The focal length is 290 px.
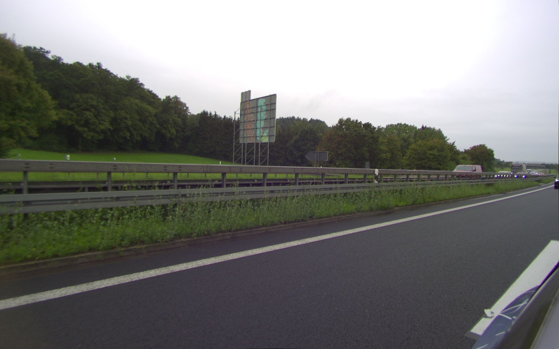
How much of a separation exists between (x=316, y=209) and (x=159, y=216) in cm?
443

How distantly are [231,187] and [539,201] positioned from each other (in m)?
17.2

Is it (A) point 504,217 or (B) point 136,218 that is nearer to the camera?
(B) point 136,218

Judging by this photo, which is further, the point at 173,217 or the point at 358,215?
the point at 358,215

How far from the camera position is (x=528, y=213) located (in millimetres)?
10698

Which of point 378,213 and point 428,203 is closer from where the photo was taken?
point 378,213

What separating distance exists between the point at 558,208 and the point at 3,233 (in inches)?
699

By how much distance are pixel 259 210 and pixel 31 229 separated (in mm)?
4553

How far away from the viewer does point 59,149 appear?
76.2 meters

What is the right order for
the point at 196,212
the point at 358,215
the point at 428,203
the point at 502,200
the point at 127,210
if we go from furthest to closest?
the point at 502,200 > the point at 428,203 > the point at 358,215 > the point at 196,212 > the point at 127,210

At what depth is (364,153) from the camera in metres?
51.0

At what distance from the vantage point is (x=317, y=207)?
8.85m

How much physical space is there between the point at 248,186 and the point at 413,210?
7.10 m

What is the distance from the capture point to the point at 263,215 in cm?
752

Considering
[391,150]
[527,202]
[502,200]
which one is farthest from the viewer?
[391,150]

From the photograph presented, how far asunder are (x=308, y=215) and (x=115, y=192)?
4.97 metres

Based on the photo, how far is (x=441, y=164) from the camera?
70.1 meters

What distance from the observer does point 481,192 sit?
19.1 metres

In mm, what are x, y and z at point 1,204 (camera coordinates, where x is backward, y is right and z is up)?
(-4579, -4350, -499)

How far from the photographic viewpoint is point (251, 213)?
24.4 feet

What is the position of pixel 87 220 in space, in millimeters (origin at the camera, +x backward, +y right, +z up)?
(-5103, -3320, -837)

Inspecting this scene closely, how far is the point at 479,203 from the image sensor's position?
14.2 metres

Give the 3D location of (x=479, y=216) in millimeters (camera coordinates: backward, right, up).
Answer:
(-9759, 6898, -1485)
